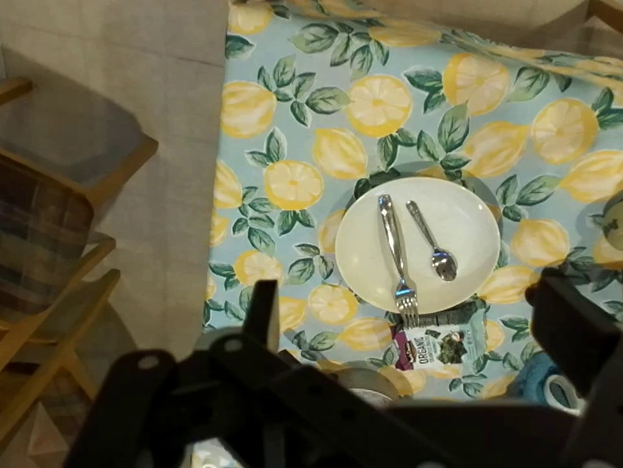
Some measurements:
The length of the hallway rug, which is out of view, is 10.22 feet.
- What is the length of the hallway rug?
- 10.22 feet
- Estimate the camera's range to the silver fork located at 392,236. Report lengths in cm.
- 65.3 cm
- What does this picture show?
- A robot gripper is above a table with a lemon-print tablecloth, where a white plate holds a fork and a spoon beside a snack packet, with wooden furniture off to the left.
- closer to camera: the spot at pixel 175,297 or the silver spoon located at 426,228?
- the silver spoon located at 426,228
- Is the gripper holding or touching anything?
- No, its jaws are open and it isn't holding anything.
